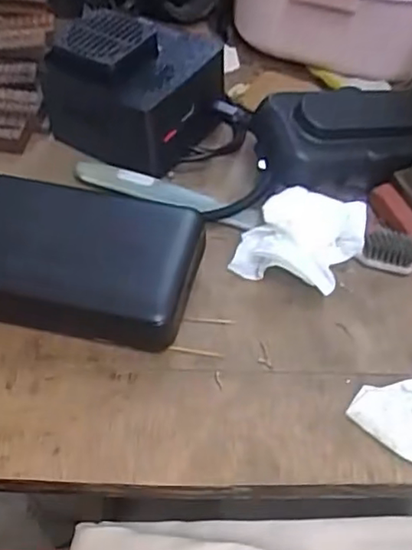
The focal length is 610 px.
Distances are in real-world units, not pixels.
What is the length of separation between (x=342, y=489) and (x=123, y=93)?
8.52 inches

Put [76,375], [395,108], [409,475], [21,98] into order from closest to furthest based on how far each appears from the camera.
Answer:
1. [409,475]
2. [76,375]
3. [395,108]
4. [21,98]

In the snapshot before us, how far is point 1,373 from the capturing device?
0.882ft

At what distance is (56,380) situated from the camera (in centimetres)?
26.9

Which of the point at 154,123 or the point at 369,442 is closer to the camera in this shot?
the point at 369,442

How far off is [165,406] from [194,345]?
0.034m

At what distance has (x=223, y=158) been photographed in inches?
14.27

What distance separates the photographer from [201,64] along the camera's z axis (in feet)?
1.115

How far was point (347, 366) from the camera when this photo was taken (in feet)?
0.892

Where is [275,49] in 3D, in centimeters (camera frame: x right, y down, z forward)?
(4.4, -13.9, 41.4)

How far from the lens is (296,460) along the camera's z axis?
0.800 ft

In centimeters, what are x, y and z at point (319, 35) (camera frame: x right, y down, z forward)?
(6.7, -13.8, 38.7)

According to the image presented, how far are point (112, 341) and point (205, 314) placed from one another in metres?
0.046

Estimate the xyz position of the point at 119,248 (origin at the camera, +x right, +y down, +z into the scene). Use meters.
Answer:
(-0.039, -0.011, 0.280)

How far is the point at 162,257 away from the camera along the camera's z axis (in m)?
0.279

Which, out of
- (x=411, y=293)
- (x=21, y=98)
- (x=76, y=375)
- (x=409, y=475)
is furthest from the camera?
(x=21, y=98)

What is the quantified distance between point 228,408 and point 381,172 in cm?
15.4

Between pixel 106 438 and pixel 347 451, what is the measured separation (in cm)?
10.1

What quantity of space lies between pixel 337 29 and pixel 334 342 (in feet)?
0.646

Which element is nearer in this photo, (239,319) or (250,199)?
(239,319)

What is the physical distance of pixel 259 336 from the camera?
28.3 cm

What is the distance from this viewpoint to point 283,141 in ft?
1.048
